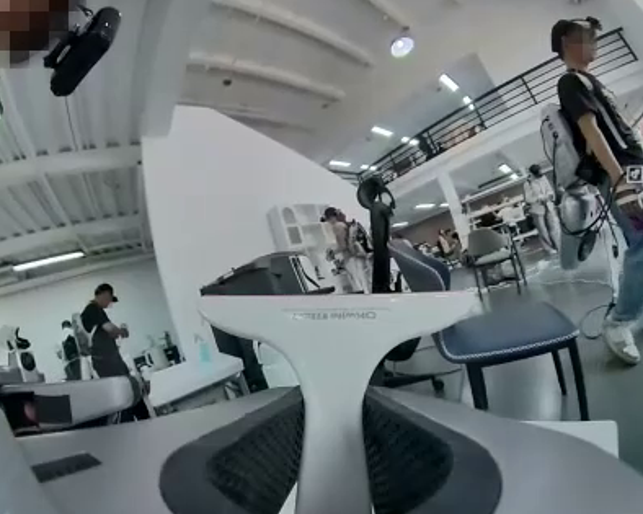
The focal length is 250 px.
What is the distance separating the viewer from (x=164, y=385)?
1071 mm

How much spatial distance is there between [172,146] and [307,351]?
8.594 feet

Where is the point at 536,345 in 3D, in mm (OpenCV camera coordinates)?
(525, 212, 460)

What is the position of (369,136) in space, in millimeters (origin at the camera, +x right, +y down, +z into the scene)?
(1368, -3544, 6764)

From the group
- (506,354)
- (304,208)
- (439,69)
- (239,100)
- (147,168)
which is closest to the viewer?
(506,354)

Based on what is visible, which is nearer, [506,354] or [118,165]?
[506,354]

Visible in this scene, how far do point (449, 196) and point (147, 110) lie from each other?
17.623ft

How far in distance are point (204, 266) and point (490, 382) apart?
7.737ft

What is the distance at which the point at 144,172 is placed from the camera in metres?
1.79

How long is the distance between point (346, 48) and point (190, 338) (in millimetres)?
6549

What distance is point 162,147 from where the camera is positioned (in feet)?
6.41

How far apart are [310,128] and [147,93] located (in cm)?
670.8

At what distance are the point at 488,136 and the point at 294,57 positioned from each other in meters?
4.61

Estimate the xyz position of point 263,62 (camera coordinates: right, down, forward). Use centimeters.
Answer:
(-135.1, -439.1, 477.4)

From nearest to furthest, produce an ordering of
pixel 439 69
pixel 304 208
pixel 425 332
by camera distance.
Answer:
1. pixel 425 332
2. pixel 304 208
3. pixel 439 69

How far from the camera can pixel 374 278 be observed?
1016 mm

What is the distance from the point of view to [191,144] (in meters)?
2.62

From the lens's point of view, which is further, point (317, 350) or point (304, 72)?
point (304, 72)

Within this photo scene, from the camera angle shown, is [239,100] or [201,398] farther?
[239,100]

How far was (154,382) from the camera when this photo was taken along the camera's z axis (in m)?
1.17

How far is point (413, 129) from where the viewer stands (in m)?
5.86

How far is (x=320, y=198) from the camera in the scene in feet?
12.58

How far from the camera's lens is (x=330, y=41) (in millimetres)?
4609
